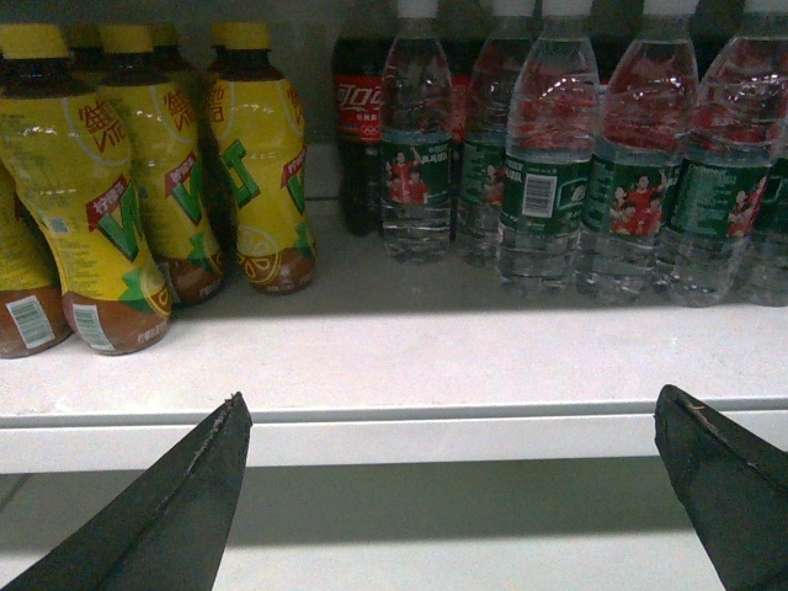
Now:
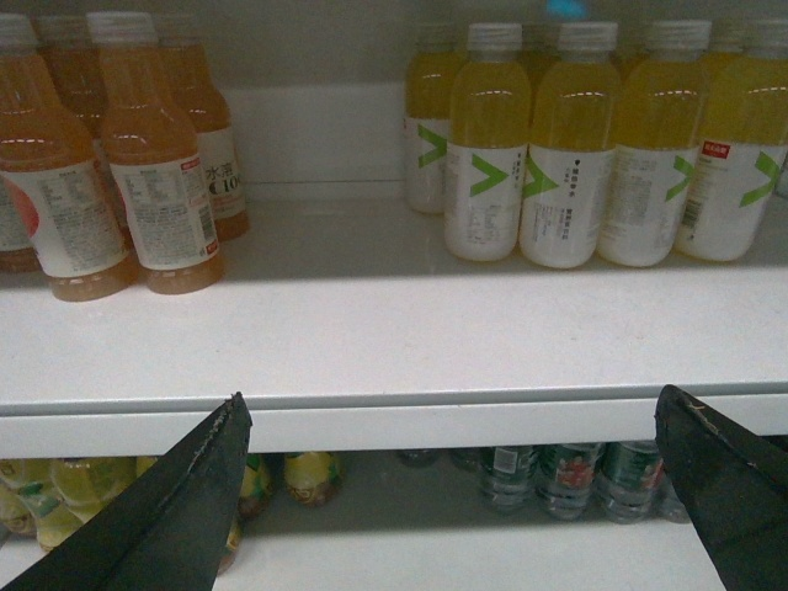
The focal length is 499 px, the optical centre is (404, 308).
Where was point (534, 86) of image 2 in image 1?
out of view
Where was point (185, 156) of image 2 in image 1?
out of view
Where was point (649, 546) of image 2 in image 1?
[734, 325]
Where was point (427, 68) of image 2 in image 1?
out of view
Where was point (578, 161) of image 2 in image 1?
out of view
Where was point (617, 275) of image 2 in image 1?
out of view
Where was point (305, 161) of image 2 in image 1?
out of view
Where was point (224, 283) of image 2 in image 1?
out of view
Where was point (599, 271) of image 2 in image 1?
out of view
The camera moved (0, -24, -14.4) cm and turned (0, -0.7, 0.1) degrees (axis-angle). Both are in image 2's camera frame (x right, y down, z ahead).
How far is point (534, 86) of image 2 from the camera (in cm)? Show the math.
Match in image 1: out of view, so can't triangulate
Depth ~ 38.0 cm
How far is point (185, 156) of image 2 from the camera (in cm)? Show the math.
Match in image 1: out of view, so can't triangulate
Depth ~ 36.5 cm
